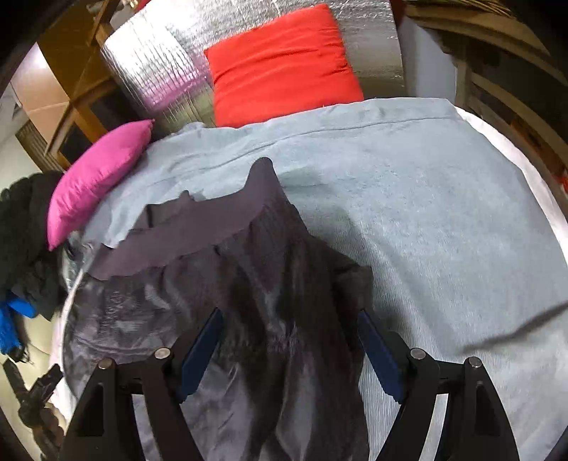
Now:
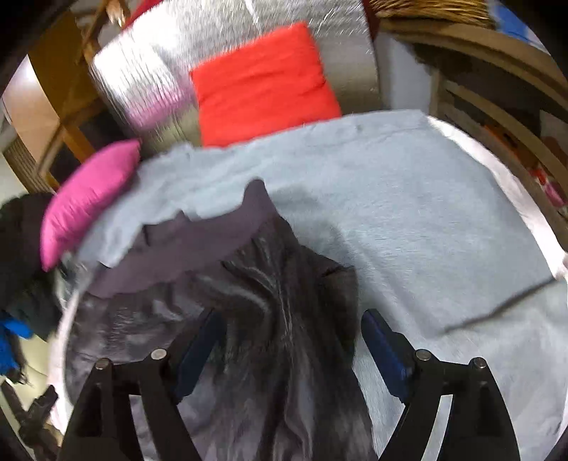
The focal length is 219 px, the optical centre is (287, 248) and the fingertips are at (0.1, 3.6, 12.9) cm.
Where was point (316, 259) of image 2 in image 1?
[327, 253]
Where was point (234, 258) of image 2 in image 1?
[234, 244]
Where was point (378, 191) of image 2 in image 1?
[400, 181]
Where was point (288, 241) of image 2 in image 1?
[295, 229]
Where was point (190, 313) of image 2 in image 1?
[179, 302]
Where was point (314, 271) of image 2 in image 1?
[324, 266]
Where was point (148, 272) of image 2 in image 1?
[146, 254]
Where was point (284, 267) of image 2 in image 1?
[289, 258]
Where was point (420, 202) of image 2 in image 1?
[445, 196]
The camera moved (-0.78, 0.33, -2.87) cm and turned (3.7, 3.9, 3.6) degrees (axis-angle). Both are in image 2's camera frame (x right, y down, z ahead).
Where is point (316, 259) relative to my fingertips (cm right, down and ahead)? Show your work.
Match in image 1: (327, 253)
Lens distortion: small
Without the rotation = (327, 253) rotated by (-3.7, -3.9, -3.6) degrees = (313, 265)
Shift in y = 265 - 259 = 6 px, too small to triangulate
Estimated depth ≈ 19.5 cm
Right of the camera = (x - centre x) × depth / focal length = (316 - 287) × 19.5 / 219 = 2.6 cm
Down from the camera = (y - centre y) × depth / focal length = (259 - 248) × 19.5 / 219 = 1.0 cm
Offset = (right, down, depth) - fingertips = (2.6, 1.0, 19.5) - (0.1, 3.6, 12.9) = (2.5, -2.6, 6.6) cm
Between the fingers? no
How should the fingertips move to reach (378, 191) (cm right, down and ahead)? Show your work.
Match in image 1: (400, 181)
Lens distortion: too large to triangulate
Estimated depth ≈ 25.8 cm
Right of the camera ≈ 11.7 cm
Down from the camera ≈ -7.3 cm
Offset = (right, down, depth) - fingertips = (11.7, -7.3, 25.8) - (0.1, 3.6, 12.9) = (11.6, -10.9, 12.9) cm
Between the fingers? no
